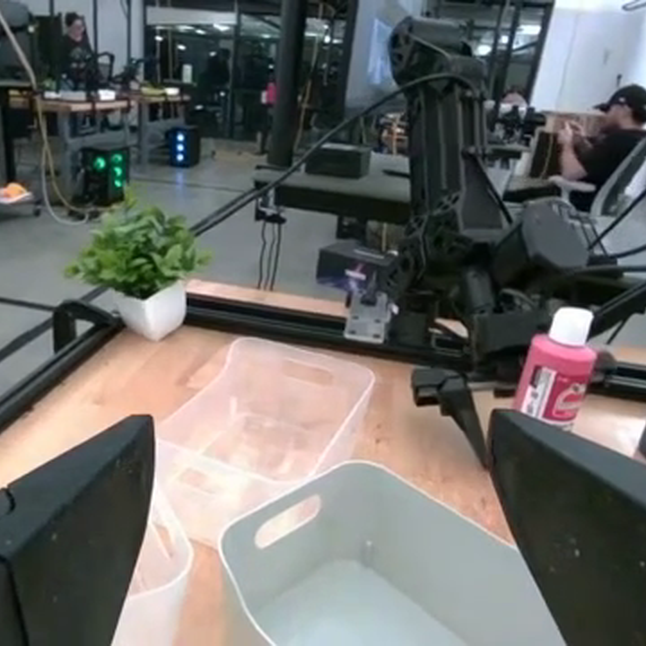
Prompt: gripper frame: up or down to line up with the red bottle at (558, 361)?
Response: For pointing at the red bottle at (558, 361), the required vertical shift in the end effector's frame is down.

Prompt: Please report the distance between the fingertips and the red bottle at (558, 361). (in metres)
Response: From the end effector fingertips to the red bottle at (558, 361) it is 0.42 m.

